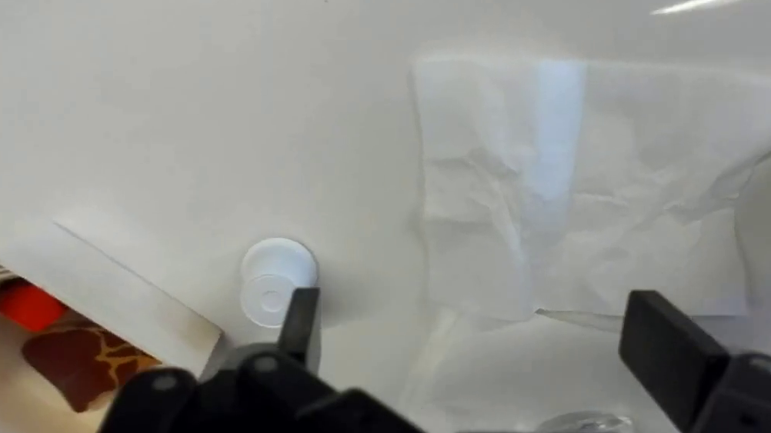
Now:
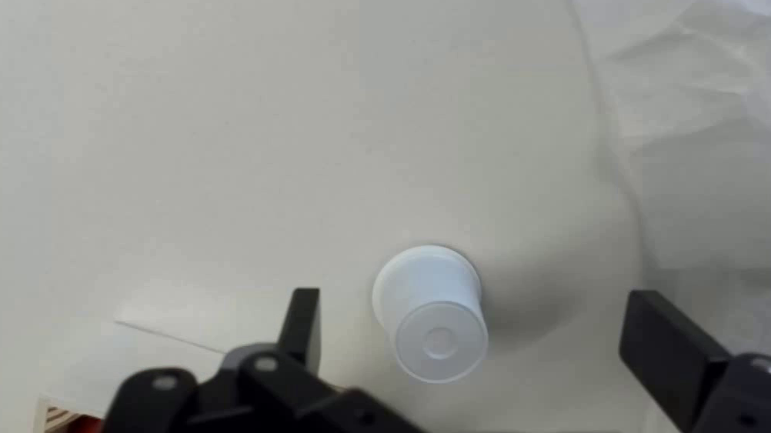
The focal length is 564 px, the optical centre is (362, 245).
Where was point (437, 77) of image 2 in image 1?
[323, 138]
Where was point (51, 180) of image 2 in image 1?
[46, 117]
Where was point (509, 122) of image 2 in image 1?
[360, 180]
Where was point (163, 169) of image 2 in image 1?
[128, 136]
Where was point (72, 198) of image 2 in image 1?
[57, 134]
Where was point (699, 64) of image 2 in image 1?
[475, 183]
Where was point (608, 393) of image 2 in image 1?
[378, 370]
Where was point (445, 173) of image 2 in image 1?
[313, 198]
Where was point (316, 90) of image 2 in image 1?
[246, 120]
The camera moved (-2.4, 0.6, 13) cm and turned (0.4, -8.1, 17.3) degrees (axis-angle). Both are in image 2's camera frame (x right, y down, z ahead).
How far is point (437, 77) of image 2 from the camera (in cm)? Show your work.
In image 1: (323, 138)
Lens distortion: small
Without the rotation = (323, 138) rotated by (-0.4, 8.1, -17.3) degrees = (372, 147)
Disparity in y = 147 - 77 = 70 px
Pixels from centre = 147 - 245 = -98 px
Depth = (focal length × move down - pixels from centre × move ahead) / disparity = (564 × 0.6 - (-98) × 13) / 70 = (338.4 - (-1274)) / 70 = 1612.4 / 70 = 23.0 cm
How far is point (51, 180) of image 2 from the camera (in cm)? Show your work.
In image 1: (46, 117)
Lens distortion: small
Without the rotation = (46, 117) rotated by (-0.4, 8.1, -17.3) degrees = (122, 211)
Disparity in x = 122 - 51 = 71 px
Pixels from centre = 122 - 362 = -240 px
Depth = (focal length × move right - pixels from centre × move ahead) / disparity = (564 × (-2.4) - (-240) × 13) / 71 = (-1353.6 - (-3120)) / 71 = 1766.4 / 71 = 24.9 cm
